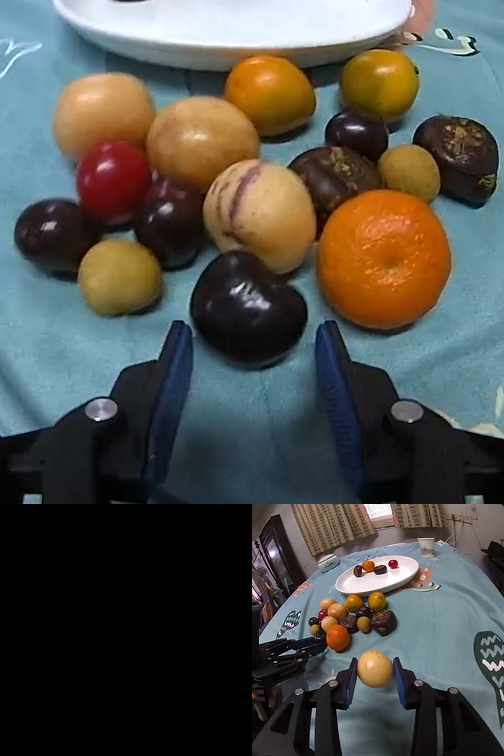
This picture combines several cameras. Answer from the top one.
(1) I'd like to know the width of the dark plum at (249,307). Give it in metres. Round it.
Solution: about 0.04 metres
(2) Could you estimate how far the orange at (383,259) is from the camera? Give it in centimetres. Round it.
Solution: about 12 centimetres
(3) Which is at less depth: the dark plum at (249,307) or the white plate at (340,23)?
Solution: the dark plum
